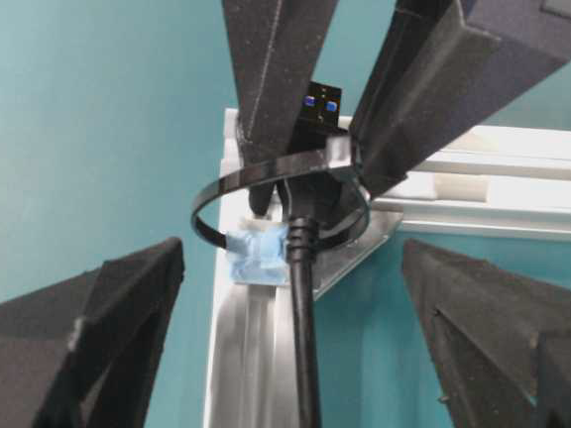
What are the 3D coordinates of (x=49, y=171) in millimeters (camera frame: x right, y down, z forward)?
(-87, -15, 235)

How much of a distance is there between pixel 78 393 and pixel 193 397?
123 mm

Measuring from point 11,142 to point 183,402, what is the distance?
116 mm

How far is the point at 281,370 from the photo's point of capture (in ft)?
0.614

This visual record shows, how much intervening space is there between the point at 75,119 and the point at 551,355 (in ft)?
0.662

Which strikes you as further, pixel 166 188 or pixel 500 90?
pixel 166 188

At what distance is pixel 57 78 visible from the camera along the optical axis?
0.250 m

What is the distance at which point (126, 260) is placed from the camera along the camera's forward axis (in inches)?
5.10

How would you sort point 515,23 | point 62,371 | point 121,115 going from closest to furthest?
1. point 62,371
2. point 515,23
3. point 121,115

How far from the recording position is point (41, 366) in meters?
0.080

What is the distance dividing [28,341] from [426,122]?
85mm

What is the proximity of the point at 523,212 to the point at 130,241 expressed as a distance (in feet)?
0.437

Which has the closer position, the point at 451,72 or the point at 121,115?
the point at 451,72

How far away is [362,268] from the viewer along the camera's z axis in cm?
22.6

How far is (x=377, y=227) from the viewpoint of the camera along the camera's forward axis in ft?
0.691

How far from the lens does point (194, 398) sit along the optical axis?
20.7cm

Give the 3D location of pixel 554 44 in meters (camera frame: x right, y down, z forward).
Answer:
(0.045, -0.028, 0.108)

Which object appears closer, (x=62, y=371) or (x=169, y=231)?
(x=62, y=371)

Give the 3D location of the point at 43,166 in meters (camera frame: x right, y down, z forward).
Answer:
(-0.089, -0.017, 0.235)

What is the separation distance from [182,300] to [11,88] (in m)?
0.109

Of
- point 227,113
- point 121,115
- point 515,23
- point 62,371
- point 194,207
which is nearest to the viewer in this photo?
point 62,371

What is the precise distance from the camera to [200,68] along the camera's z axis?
0.836 ft

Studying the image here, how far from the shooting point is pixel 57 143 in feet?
0.785
